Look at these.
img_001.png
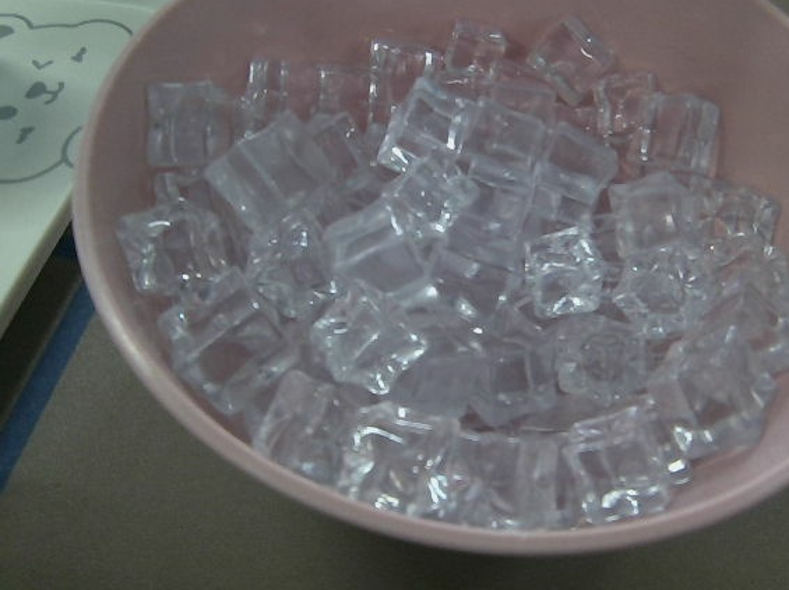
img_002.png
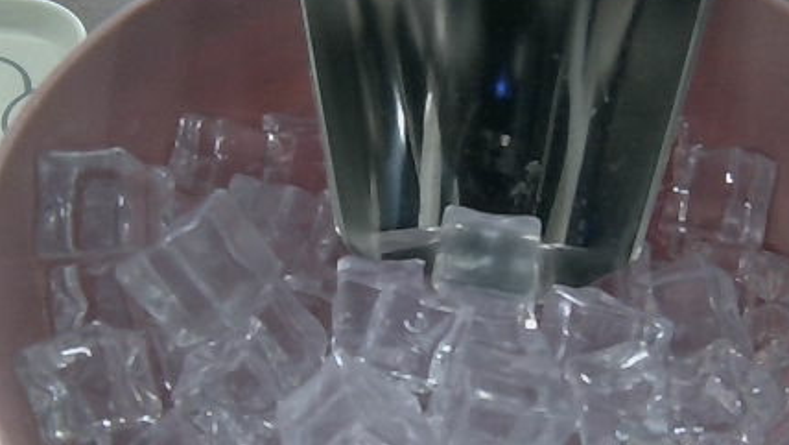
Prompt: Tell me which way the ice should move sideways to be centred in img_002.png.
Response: right

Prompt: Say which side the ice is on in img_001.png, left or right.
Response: right

